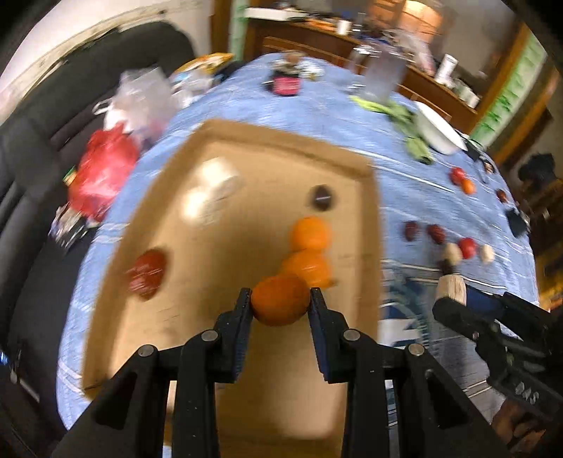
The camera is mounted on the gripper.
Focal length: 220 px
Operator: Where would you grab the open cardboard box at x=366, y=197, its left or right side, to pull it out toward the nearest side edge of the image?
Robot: Right.
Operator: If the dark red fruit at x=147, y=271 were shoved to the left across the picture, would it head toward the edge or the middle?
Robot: The edge.
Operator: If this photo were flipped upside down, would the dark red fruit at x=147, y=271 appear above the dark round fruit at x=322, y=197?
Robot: Yes.
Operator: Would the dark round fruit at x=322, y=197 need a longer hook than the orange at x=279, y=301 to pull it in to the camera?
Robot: Yes.
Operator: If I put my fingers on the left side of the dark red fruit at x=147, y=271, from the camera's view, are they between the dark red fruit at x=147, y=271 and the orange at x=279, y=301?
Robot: No.
